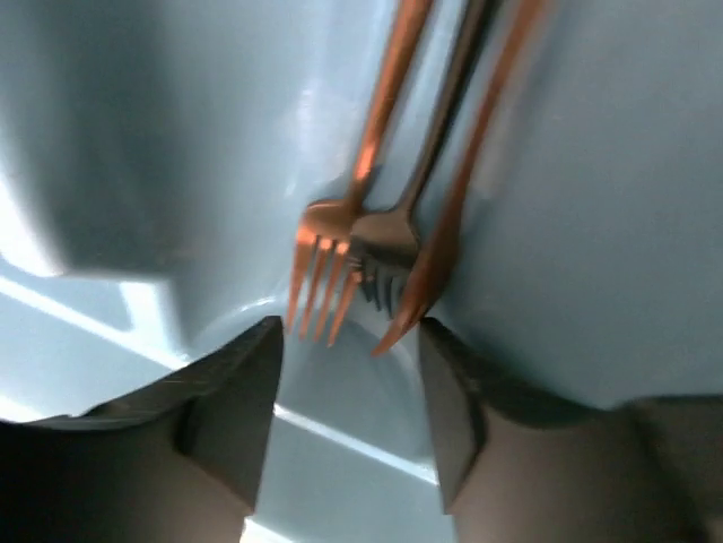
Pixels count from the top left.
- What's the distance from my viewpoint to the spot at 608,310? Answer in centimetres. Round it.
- 13 cm
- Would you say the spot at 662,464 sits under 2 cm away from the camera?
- No
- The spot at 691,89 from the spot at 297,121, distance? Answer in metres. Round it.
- 0.09 m
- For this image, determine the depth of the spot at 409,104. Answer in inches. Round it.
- 4 in
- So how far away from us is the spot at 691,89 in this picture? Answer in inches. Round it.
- 3 in
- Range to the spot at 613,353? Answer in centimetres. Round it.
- 14 cm
